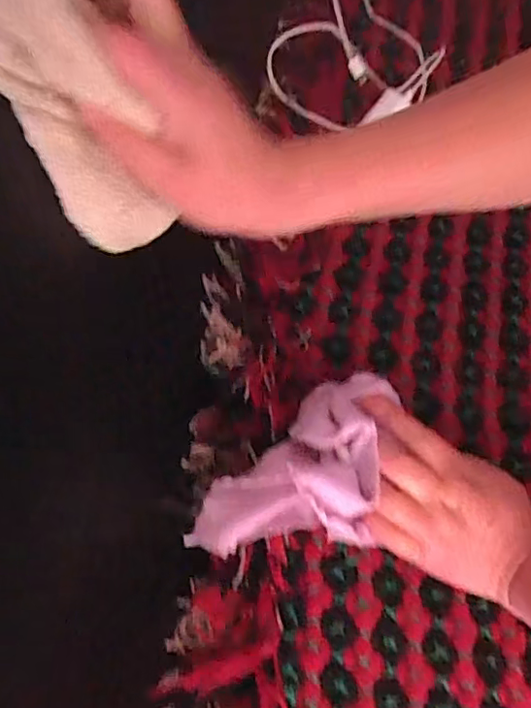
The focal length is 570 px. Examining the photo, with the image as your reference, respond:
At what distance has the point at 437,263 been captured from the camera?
0.511 meters

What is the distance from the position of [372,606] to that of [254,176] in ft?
0.989

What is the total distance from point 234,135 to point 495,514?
0.295 metres

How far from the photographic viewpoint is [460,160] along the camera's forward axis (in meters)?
0.317

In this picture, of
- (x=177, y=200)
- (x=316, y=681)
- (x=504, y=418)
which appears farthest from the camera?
(x=504, y=418)

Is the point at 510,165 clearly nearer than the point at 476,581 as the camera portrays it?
Yes

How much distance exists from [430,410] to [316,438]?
11.4 centimetres

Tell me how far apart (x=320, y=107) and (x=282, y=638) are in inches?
19.26

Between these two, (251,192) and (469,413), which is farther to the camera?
(469,413)

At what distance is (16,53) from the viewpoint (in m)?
0.247

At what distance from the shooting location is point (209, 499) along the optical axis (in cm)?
38.9

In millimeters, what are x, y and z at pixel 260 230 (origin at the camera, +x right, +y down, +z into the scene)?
(-3, -70, 324)

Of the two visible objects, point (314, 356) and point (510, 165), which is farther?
point (314, 356)

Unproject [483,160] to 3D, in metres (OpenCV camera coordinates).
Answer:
(0.118, -0.105, 0.318)

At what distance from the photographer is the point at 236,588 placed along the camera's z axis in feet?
1.254

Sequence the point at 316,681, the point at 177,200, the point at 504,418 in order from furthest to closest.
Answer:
the point at 504,418 > the point at 316,681 > the point at 177,200

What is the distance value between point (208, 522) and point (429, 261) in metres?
0.297

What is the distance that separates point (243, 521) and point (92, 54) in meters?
0.284

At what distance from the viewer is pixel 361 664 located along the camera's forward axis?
386 millimetres

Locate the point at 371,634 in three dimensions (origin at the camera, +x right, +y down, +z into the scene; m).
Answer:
(0.073, 0.196, 0.396)

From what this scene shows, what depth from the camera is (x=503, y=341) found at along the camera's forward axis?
48.7cm

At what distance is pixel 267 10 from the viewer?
958 millimetres

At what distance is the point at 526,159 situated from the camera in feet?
1.046
